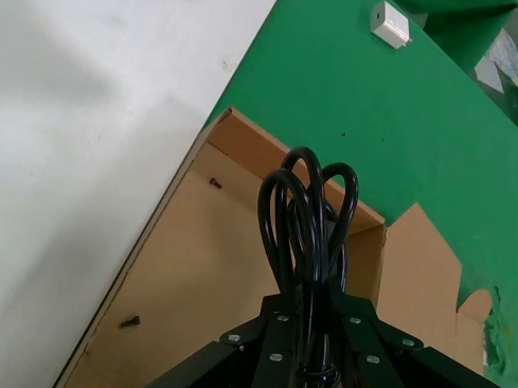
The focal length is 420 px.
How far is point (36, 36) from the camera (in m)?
0.299
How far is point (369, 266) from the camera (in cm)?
34.7
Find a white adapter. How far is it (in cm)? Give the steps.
Location: (391, 23)
Endpoints: (371, 11), (409, 40)
Size in pixels = sqrt((409 - 371)**2 + (40 - 11)**2) = 48 px
Actual size ~ 6.8 cm
Distance from the camera = focal length * actual size / size in pixels = 420 * 6.8 / 48 = 59.5 cm
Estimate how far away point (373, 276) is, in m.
0.337
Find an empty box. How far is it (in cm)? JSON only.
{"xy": [185, 272], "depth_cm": 29.6}
